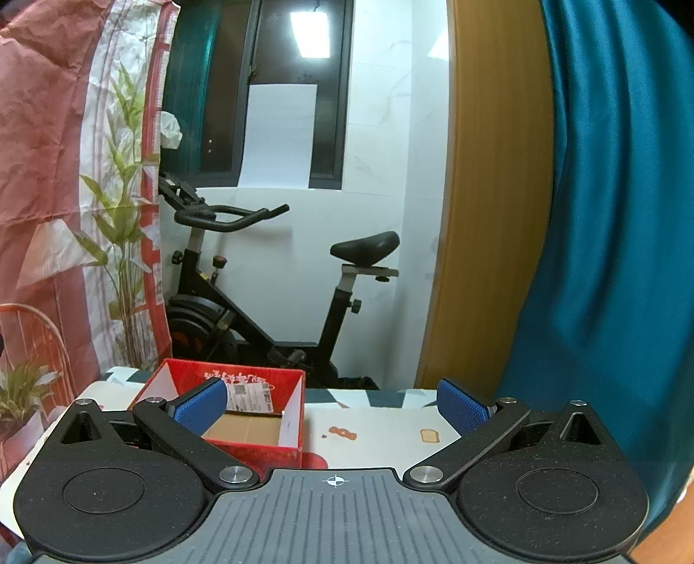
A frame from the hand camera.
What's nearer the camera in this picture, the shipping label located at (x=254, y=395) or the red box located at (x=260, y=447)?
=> the red box
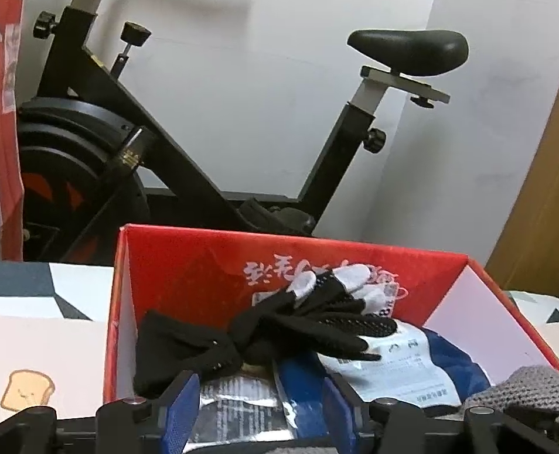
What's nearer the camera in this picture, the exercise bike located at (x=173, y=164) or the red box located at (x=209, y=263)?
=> the red box
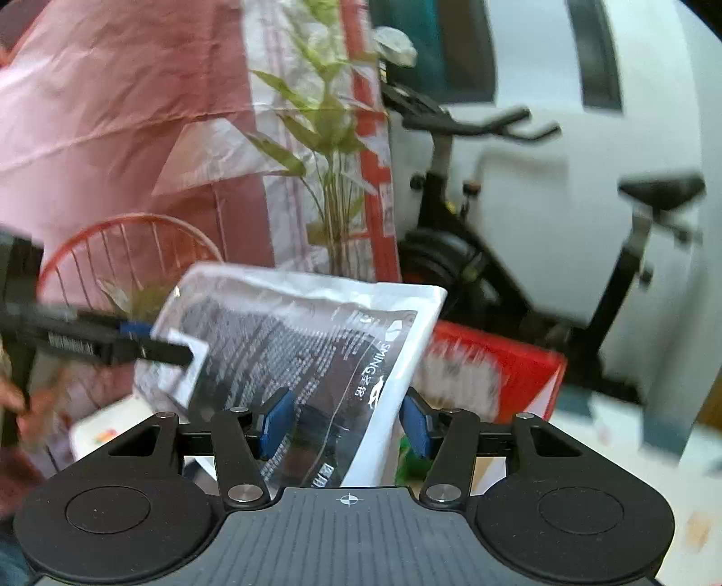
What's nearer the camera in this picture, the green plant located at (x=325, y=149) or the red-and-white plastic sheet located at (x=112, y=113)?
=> the red-and-white plastic sheet
